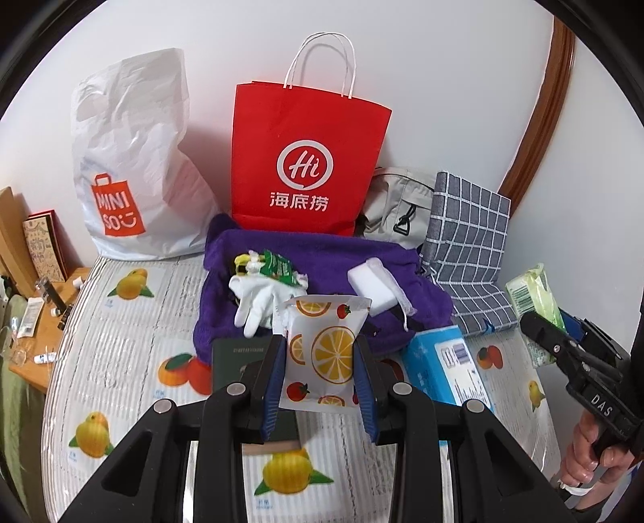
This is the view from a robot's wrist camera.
distance camera the white sponge seen at [372, 281]
In cm, please. Answer in JSON.
Answer:
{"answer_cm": 37.8}
Please give distance of the grey bag seen at [398, 209] from the purple towel seen at [322, 257]. In cm, please. Answer in JSON.
Answer:
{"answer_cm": 17.9}
Tell me which of the white Miniso bag seen at [133, 169] and the surface at [210, 92] is more distant from the lens. Answer in JSON.
Answer:
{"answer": "surface at [210, 92]"}
Quick one: depth of the red paper bag seen at [307, 160], in cm? Answer in JSON.
Answer:
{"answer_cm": 34.3}
Camera-to-grey bag seen at [398, 209] range, in cm? Answer in JSON.
Answer:
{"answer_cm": 45.3}
Compared to the orange-print tissue pack seen at [324, 354], how much farther from the lens is the purple towel seen at [322, 257], in cm? Answer in JSON.
Answer:
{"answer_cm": 32.9}
